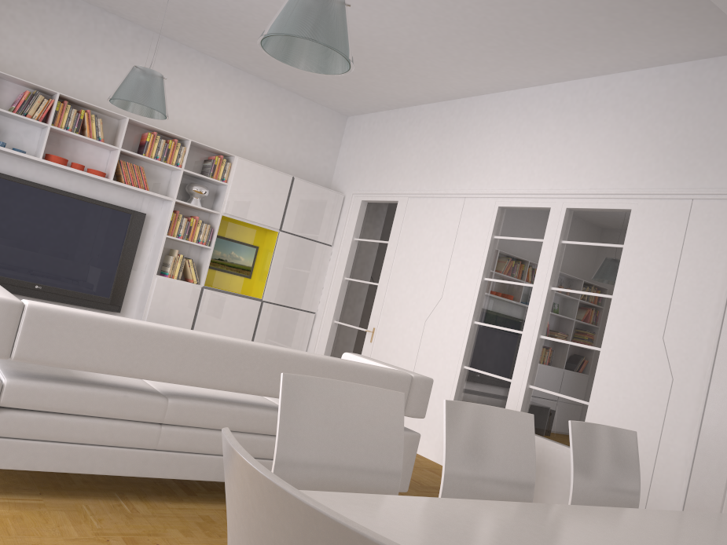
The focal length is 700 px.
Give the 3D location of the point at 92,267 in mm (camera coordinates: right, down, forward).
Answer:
(-2743, -52, 7013)

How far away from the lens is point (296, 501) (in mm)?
830

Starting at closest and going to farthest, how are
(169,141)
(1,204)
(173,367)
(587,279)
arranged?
(173,367)
(587,279)
(1,204)
(169,141)

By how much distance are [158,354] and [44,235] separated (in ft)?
13.3

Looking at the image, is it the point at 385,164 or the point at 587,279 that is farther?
the point at 385,164

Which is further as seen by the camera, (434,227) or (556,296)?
(434,227)

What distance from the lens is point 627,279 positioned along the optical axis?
513 centimetres

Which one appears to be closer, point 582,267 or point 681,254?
point 681,254

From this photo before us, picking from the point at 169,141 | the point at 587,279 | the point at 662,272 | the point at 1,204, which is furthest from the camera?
the point at 169,141

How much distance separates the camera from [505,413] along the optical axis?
2.63 metres

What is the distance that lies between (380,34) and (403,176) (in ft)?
6.32

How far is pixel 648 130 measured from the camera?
208 inches

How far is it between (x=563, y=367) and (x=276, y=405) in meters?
2.55

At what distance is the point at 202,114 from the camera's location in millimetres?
7696

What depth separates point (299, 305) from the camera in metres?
8.19

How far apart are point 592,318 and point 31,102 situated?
5.32 metres

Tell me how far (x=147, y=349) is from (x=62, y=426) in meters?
0.49

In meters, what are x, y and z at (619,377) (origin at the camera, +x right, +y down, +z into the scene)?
(1.83, 0.75, 5.01)

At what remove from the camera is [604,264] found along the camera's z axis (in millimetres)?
5370

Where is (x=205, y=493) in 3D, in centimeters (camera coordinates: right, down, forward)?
(-85, 119, 376)

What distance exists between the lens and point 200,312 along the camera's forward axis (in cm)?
750

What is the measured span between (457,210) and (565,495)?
2.83m

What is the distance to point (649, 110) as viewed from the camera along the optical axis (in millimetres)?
5305
